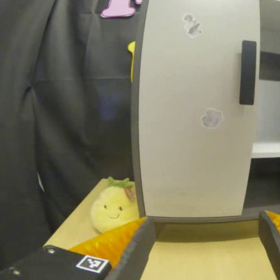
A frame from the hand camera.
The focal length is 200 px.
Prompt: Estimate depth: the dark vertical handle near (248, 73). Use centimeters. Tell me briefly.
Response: Depth: 32.6 cm.

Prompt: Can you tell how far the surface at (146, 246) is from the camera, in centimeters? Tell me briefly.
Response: 13.3 cm from the camera.

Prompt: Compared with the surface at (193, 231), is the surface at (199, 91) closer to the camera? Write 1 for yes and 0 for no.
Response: 1

